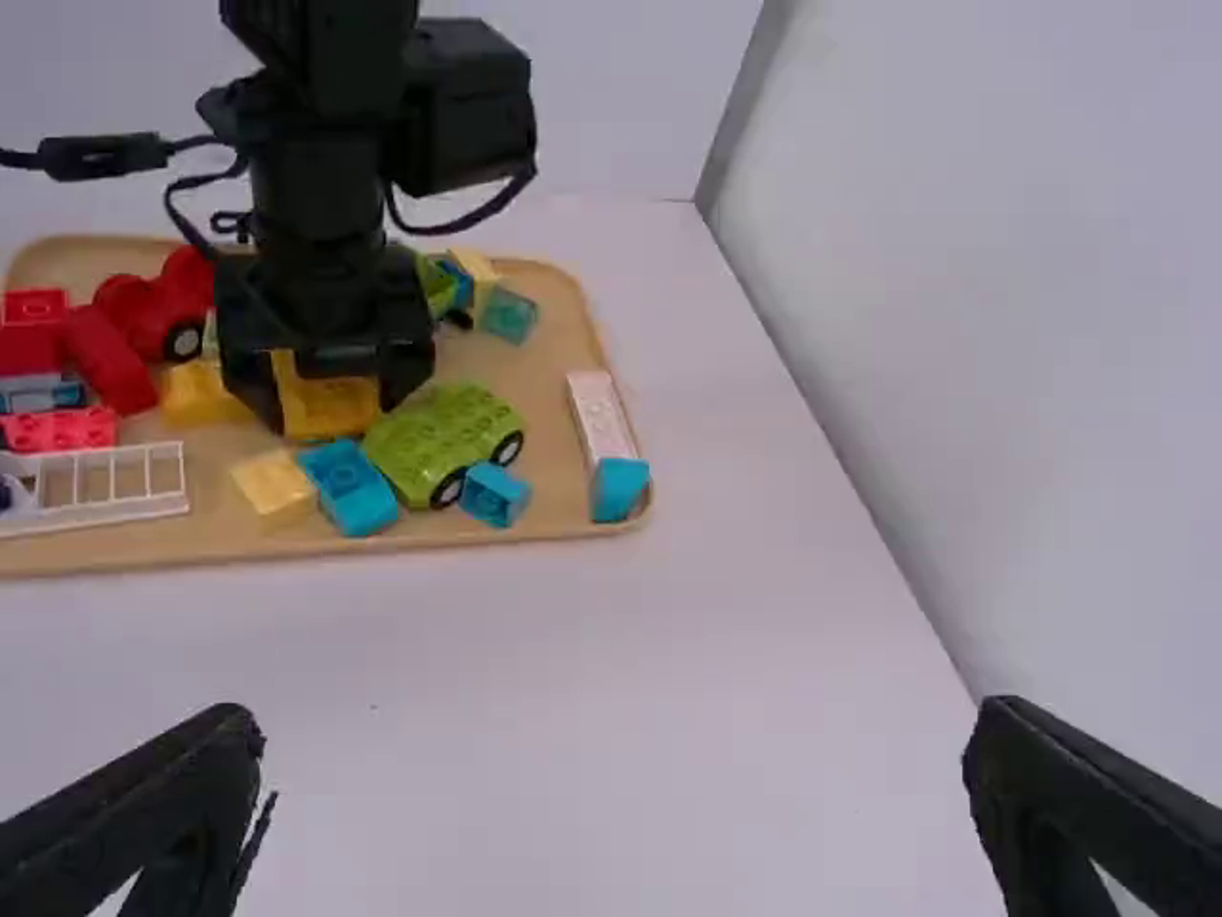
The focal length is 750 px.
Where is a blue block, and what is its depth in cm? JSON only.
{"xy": [358, 497], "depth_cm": 40.6}
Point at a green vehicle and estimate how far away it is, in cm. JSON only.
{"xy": [451, 428], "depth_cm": 45.3}
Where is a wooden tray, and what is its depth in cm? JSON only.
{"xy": [222, 533], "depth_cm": 39.5}
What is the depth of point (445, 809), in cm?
33.9
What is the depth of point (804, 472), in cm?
54.9
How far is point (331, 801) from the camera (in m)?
0.329
